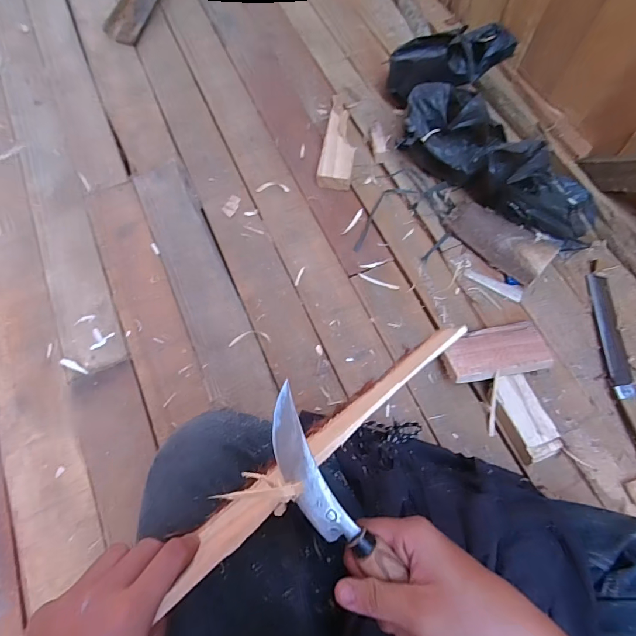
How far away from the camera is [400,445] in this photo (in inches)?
19.22

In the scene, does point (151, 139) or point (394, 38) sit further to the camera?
point (394, 38)

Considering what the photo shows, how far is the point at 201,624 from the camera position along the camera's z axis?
1.016 ft

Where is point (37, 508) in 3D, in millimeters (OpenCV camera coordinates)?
(-366, 249, 521)

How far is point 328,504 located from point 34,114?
3.035 feet

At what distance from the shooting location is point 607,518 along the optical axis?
39.9 cm

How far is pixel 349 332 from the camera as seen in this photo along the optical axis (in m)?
0.627

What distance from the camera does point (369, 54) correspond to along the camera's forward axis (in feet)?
2.852

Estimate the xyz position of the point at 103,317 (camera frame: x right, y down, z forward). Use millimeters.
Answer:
(-340, 0, 631)

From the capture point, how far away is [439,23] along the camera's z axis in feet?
2.836

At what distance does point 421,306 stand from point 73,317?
0.554 metres

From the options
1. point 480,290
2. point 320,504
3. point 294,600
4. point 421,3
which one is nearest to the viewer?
point 320,504

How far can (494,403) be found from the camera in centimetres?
56.0

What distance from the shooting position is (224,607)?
31.2cm

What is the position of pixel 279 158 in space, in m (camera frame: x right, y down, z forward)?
(-0.073, -0.304, 0.761)

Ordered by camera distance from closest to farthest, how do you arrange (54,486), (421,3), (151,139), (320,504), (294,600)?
(320,504), (294,600), (54,486), (151,139), (421,3)

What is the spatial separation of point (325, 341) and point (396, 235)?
23.1 centimetres

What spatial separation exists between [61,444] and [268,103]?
718 millimetres

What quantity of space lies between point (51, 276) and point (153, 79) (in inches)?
18.87

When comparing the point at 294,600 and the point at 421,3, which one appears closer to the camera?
the point at 294,600

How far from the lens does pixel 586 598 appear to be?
1.108 feet

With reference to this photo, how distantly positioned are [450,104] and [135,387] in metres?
0.675
